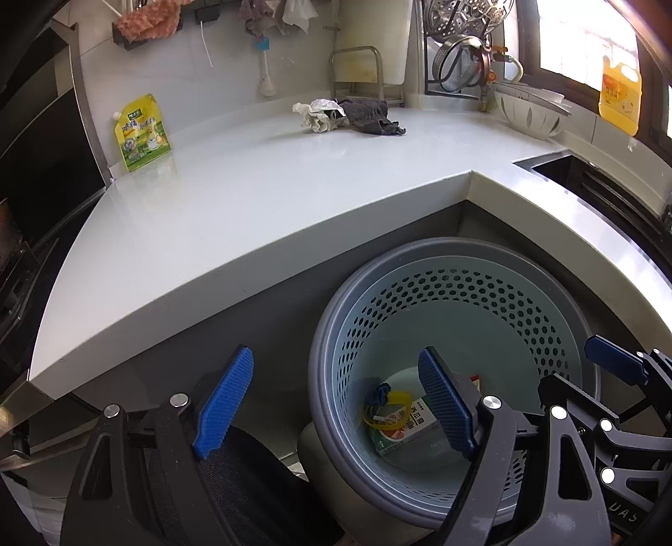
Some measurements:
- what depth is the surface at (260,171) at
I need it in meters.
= 0.255
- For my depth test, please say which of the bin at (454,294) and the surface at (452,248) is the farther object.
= bin at (454,294)
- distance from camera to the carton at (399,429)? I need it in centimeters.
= 32.3
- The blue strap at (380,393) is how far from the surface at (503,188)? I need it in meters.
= 0.329
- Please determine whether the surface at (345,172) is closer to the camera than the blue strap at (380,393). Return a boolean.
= True
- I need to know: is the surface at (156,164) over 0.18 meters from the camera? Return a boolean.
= True
